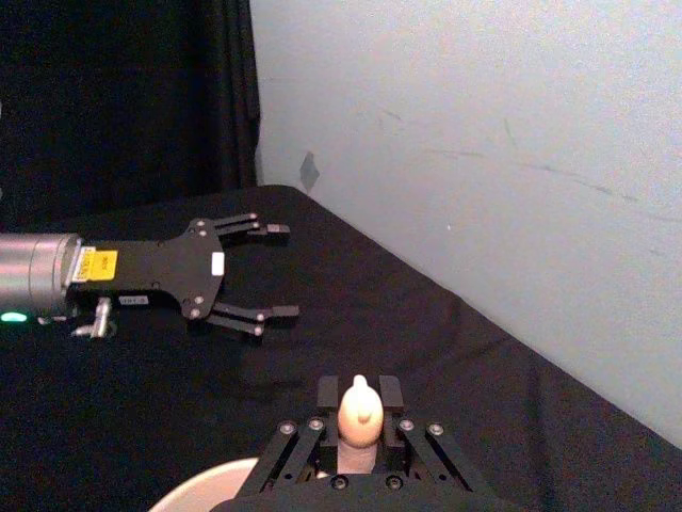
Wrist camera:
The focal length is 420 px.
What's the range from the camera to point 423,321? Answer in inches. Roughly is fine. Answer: 18 inches
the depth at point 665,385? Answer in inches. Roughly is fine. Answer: 13 inches
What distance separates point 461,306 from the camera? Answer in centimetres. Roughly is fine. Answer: 49 centimetres
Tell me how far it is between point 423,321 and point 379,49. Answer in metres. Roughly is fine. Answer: 0.34 metres
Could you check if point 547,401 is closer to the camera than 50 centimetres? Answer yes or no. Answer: Yes
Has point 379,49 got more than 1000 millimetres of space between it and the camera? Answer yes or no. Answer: No
